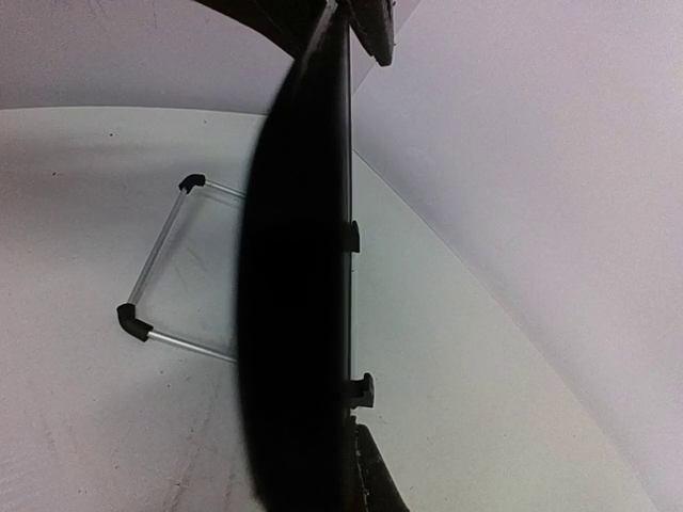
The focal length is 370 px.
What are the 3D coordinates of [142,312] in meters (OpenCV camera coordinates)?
(-0.119, 0.034, 0.206)

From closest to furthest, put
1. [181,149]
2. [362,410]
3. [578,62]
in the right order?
[362,410]
[181,149]
[578,62]

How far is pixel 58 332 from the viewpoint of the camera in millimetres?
162

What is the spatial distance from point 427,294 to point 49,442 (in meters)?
0.383

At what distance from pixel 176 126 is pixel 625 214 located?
607 mm

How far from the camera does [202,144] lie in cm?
37.2

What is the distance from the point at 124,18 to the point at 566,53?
0.579 meters

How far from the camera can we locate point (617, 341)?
0.445m

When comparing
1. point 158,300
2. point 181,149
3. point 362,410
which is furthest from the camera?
point 181,149

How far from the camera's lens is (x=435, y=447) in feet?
0.845

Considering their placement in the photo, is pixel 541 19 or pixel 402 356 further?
pixel 541 19

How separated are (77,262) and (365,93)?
0.580m

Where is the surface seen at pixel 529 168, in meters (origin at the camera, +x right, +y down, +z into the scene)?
(0.297, -0.135, 0.494)

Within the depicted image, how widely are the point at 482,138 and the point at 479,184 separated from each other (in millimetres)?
74

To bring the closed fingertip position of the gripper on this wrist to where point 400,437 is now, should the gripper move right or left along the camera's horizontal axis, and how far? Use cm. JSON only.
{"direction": "right", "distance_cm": 4.7}

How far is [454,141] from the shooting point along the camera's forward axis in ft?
1.832

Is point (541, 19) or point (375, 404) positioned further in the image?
point (541, 19)

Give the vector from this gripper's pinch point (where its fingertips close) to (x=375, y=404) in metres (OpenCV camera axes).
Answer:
(0.028, 0.058, 0.162)

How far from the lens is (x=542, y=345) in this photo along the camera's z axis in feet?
1.712

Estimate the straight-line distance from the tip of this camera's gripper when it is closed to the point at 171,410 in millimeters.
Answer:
126

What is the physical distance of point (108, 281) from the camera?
8.03 inches

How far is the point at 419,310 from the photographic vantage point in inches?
15.01

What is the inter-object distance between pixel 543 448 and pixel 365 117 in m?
0.597

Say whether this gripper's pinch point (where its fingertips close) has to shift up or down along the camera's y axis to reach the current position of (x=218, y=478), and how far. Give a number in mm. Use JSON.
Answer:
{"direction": "down", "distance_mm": 65}

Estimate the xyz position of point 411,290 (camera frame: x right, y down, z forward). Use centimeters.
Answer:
(8.6, 3.7, 40.1)

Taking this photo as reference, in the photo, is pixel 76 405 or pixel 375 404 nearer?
pixel 76 405

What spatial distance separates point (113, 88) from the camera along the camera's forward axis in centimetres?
33.3
